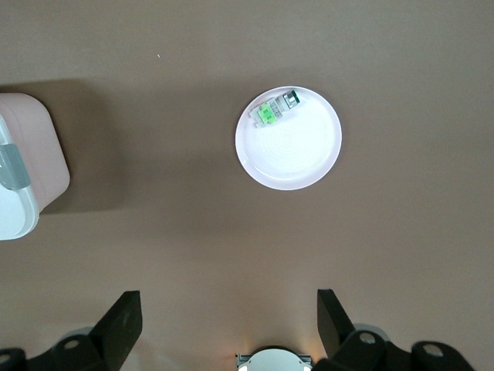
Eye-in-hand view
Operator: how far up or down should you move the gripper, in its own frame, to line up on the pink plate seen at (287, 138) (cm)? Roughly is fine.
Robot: 10 up
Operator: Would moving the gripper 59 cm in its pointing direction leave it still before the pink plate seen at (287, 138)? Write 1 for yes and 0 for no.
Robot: 0
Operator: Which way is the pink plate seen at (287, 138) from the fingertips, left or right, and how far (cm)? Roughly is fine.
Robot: 8 to the right
